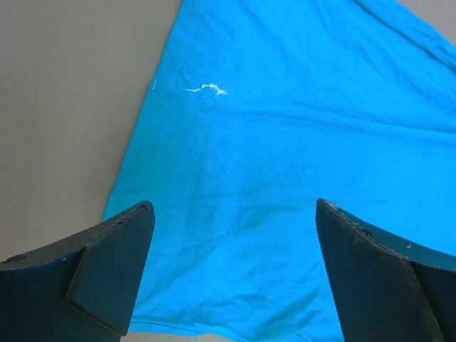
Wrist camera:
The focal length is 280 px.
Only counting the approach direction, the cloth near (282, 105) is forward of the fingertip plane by 15 cm.
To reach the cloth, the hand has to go right.
